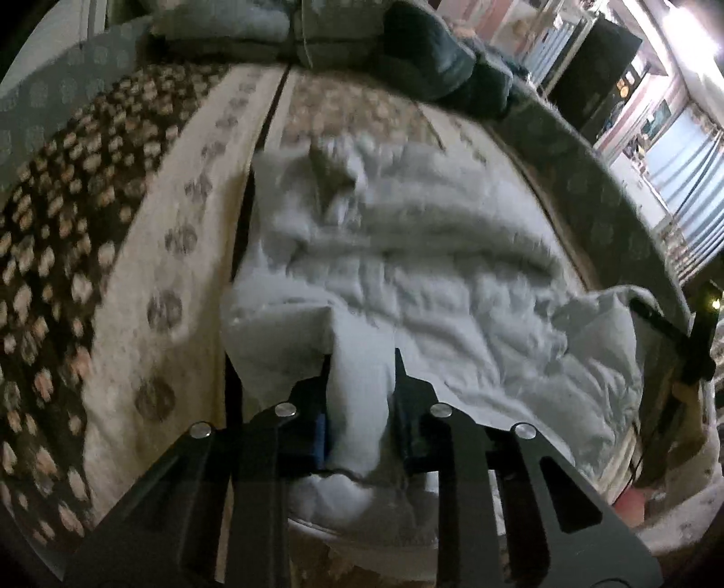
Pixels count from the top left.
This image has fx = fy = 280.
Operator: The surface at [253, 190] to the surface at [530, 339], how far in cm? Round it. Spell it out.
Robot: forty-two centimetres
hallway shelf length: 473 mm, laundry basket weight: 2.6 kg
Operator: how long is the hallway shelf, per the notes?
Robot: The hallway shelf is 473 mm long.
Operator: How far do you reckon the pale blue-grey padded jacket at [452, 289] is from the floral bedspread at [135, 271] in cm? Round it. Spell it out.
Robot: thirty-eight centimetres
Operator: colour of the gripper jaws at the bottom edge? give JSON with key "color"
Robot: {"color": "black"}
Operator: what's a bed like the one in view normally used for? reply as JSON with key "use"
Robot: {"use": "sleeping or resting"}
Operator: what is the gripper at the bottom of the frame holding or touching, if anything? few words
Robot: pale padded jacket fabric
